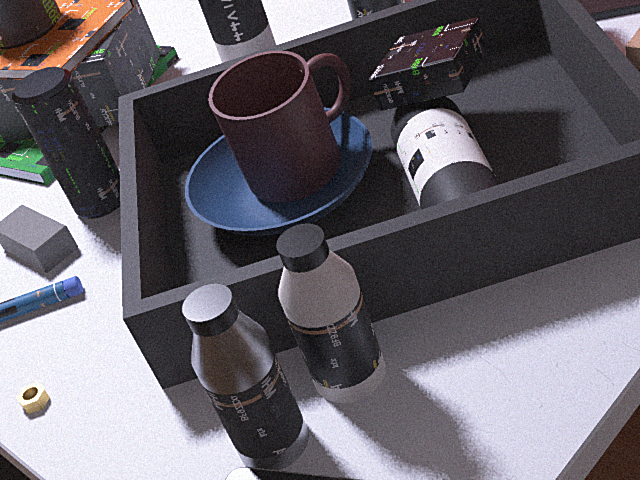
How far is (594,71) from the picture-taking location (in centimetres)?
78.9

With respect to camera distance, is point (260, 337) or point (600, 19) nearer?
point (260, 337)

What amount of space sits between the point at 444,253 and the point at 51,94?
35.9cm

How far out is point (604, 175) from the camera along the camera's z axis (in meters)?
0.667

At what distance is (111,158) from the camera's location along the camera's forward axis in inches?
35.10

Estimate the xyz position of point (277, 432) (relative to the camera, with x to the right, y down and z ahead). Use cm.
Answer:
(-2.6, 12.0, 61.9)

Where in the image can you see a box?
(429, 64)

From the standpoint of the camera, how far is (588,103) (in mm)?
834

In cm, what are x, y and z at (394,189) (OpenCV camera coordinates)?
(6.1, -4.1, 81.7)

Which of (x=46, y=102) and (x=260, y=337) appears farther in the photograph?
(x=46, y=102)

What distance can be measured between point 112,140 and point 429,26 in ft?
1.102

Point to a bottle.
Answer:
[328, 317]

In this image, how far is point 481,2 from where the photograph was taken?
89.3 centimetres

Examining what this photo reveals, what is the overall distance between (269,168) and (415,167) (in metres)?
0.122

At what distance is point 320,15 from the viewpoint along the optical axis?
42.52 inches

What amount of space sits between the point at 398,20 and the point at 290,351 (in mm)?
339

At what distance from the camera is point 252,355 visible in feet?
1.912

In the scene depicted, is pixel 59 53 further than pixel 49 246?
Yes

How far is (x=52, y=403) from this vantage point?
2.428 ft
